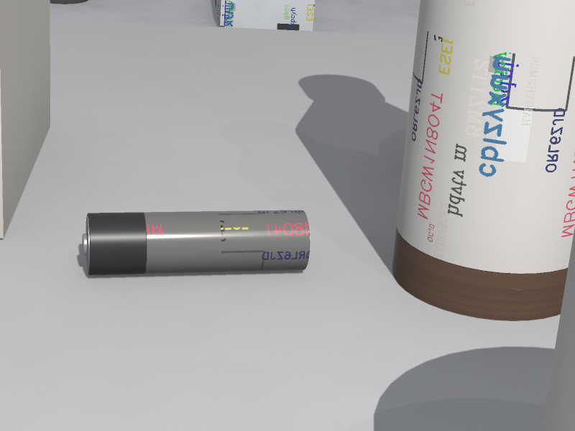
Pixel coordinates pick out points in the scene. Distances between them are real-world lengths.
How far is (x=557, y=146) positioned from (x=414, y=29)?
39.65 inches

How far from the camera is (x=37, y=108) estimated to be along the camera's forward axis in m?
0.454

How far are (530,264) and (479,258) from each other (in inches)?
0.56

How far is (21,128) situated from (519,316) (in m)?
0.174

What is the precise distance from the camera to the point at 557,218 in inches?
13.80

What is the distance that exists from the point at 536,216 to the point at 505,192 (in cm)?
1.2

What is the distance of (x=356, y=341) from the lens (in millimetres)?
342

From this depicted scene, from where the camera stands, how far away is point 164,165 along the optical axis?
1.513 feet

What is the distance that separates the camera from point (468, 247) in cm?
35.4

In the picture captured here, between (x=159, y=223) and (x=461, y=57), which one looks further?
(x=159, y=223)

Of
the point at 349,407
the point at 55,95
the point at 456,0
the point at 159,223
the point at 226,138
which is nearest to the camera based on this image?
the point at 349,407

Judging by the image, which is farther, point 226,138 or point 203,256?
point 226,138

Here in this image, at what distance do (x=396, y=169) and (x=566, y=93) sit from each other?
0.143m

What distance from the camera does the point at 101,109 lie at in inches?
20.43

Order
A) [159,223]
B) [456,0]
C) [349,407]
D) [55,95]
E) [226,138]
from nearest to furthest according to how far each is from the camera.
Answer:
[349,407] < [456,0] < [159,223] < [226,138] < [55,95]

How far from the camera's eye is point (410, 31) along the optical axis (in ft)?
4.341

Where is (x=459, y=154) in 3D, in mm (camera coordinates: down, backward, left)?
(-17, -346, -47)

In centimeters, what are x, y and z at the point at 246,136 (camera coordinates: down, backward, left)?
(-3.2, -49.9, 1.6)

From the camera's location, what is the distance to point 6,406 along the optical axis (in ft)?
0.979

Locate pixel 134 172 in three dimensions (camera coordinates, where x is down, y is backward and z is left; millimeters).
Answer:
(-16, -453, 55)

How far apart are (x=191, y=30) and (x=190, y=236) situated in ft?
1.012

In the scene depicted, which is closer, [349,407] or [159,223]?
[349,407]

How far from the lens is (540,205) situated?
347 mm
